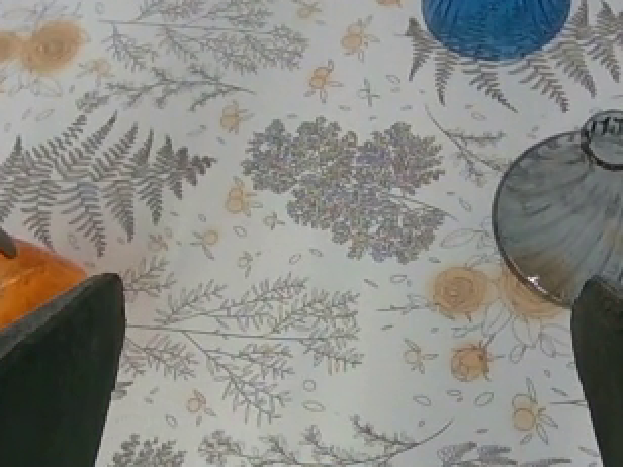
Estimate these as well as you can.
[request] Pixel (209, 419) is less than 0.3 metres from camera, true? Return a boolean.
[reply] false
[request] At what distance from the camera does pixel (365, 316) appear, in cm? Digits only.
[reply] 42.6
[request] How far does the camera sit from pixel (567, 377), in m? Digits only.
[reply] 0.391
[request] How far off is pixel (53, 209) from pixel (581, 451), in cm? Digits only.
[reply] 33.4
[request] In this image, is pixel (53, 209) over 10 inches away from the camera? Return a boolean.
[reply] true
